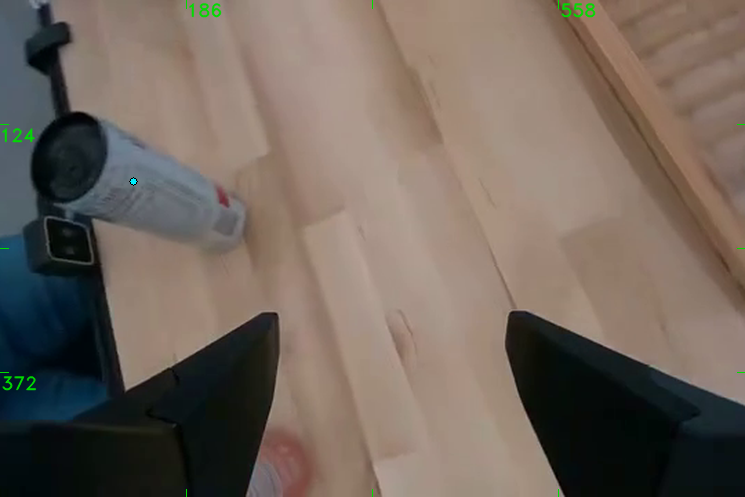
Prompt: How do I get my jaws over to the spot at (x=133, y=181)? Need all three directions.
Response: 14.2 centimetres to the left, 0.2 centimetres up and 16.6 centimetres forward

